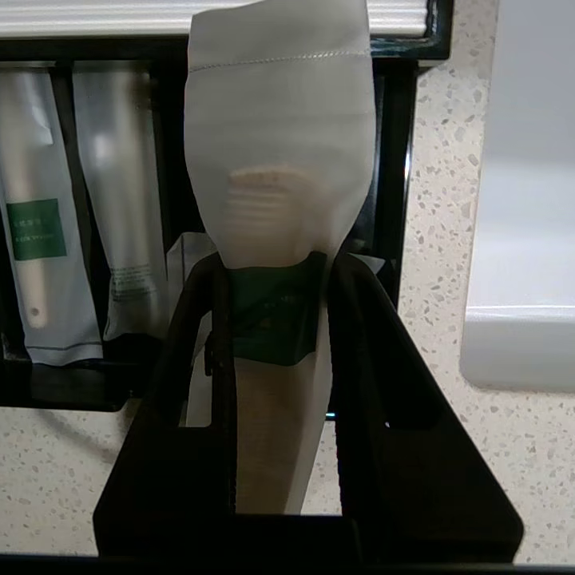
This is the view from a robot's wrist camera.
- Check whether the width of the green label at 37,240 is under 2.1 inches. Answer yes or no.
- Yes.
